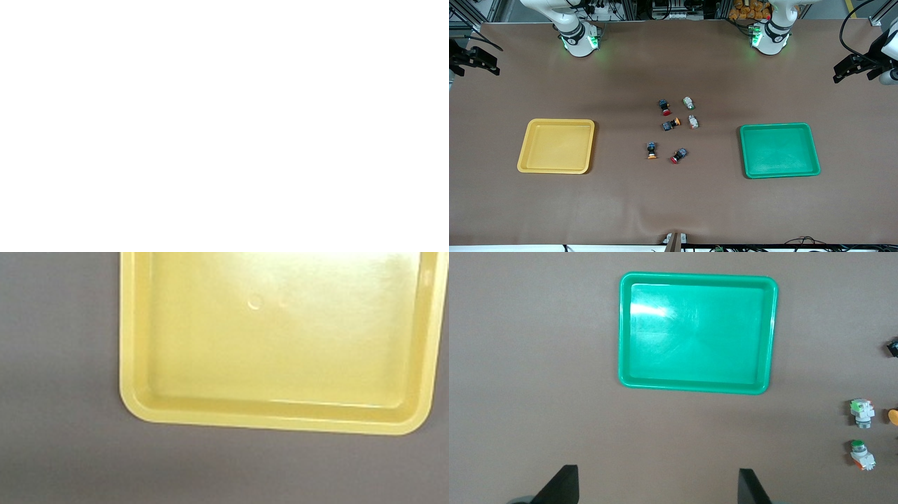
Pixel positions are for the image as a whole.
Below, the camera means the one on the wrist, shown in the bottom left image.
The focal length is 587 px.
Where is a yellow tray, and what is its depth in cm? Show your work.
Pixel: (285, 296)
Edge pixels: (120, 287), (443, 307)
Span in pixels = √((443 - 120)² + (307 - 287)²) = 324 px
Real span ≈ 33.5 cm
Distance = focal length × real span / span in pixels = 587 × 33.5 / 324 = 60.7 cm
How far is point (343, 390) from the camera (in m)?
0.652
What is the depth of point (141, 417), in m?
0.620
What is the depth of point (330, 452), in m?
0.667
